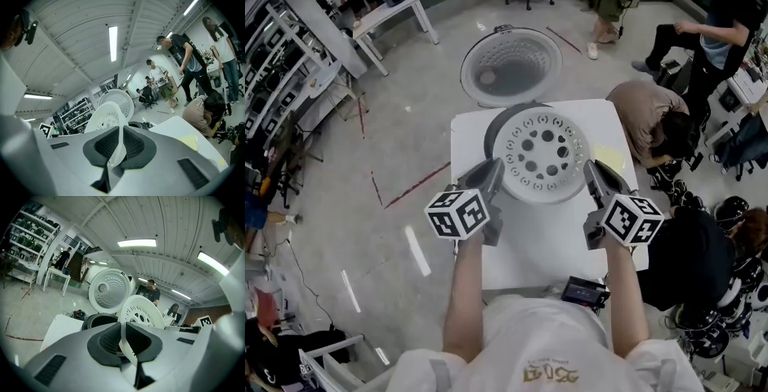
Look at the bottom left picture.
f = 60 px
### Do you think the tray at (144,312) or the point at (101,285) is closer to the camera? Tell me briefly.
The tray at (144,312) is nearer.

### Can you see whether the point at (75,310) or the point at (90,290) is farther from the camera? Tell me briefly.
The point at (75,310) is the farther one.

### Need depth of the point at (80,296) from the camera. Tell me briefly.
The point at (80,296) sits about 2.39 m away.

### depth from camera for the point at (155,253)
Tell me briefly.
It's 1.65 m away.

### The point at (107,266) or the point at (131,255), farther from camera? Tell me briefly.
I think the point at (107,266).

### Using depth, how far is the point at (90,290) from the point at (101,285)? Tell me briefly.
Close to 0.06 m.

